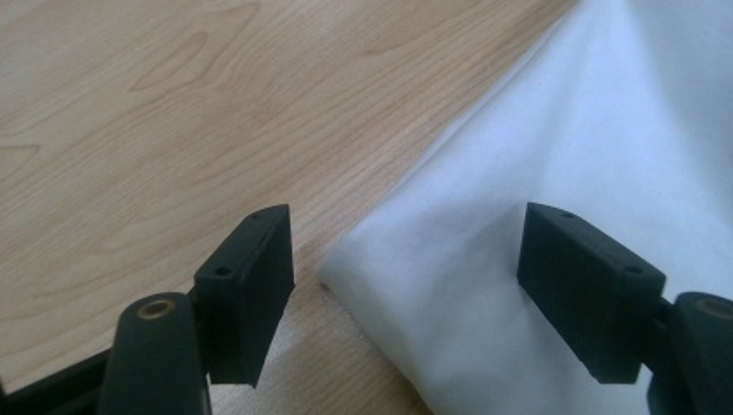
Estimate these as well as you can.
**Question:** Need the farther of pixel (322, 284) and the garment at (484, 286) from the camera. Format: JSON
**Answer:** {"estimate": "pixel (322, 284)"}

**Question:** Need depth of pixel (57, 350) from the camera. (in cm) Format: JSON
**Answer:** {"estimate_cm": 11.3}

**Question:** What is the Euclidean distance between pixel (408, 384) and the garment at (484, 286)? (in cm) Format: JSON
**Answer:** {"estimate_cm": 3.2}

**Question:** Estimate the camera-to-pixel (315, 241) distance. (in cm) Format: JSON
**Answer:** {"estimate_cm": 12.2}

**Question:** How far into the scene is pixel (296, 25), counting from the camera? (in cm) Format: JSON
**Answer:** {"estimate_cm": 15.1}

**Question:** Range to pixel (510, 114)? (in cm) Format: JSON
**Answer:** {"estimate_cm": 11.1}

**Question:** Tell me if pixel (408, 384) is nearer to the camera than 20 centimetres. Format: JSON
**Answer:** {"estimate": true}

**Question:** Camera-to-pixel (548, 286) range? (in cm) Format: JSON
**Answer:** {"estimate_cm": 8.6}

